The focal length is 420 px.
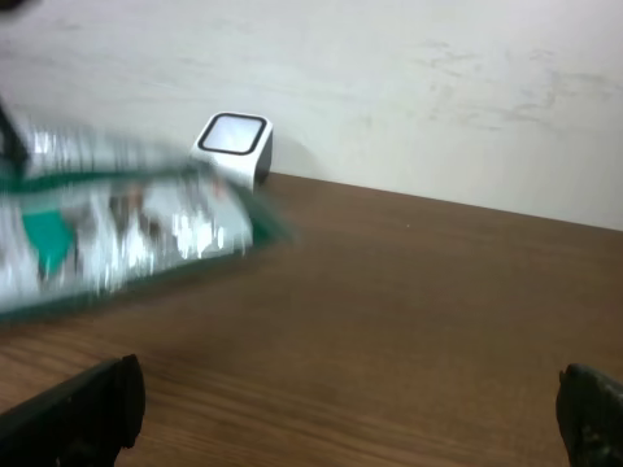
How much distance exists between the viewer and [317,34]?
0.555m

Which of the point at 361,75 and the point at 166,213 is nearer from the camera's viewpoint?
the point at 166,213

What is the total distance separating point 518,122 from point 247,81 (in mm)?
379

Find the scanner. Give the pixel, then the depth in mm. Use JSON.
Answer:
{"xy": [235, 147], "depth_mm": 543}

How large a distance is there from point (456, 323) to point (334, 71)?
0.373 m

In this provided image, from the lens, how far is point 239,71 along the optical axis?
60.5cm

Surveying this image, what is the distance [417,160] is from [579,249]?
0.801 feet

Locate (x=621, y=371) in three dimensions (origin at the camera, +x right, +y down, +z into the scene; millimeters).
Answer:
(263, 118, 338)

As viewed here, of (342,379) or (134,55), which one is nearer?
(342,379)

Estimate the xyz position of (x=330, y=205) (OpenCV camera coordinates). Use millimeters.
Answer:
(27, -38, 575)

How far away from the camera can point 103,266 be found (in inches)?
8.27

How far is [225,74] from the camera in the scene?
61.2 centimetres

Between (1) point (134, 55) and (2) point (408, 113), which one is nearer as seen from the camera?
(2) point (408, 113)

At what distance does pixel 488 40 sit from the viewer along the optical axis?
506 millimetres

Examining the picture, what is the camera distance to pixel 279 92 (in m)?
0.604

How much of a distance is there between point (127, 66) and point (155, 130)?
0.098 meters

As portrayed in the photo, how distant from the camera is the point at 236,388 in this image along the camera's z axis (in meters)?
0.304

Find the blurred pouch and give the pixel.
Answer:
(82, 240)

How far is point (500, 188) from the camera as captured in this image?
589 millimetres
